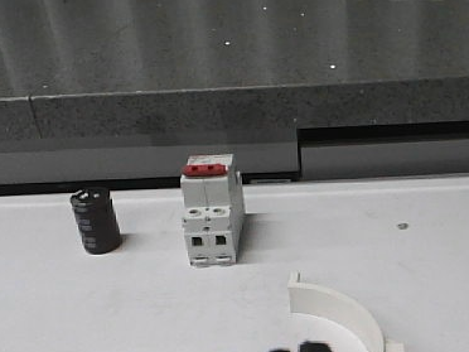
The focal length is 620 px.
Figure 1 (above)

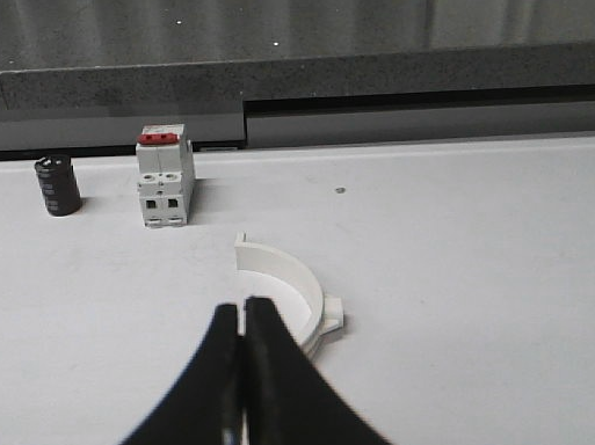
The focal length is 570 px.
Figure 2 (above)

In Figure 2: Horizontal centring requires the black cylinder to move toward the right.
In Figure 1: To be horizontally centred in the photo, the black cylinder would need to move right.
